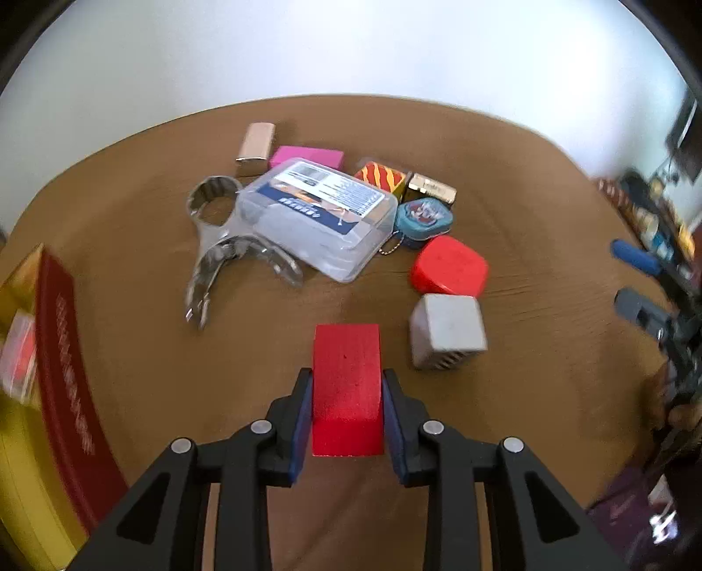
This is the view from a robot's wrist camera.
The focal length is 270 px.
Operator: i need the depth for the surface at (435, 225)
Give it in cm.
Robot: 15.5
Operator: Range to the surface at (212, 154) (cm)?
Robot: 21.9
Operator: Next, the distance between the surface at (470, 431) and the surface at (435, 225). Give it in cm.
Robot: 11.9
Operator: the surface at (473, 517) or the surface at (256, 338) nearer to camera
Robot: surface at (473, 517)
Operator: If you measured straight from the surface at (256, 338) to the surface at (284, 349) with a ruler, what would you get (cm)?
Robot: 1.6
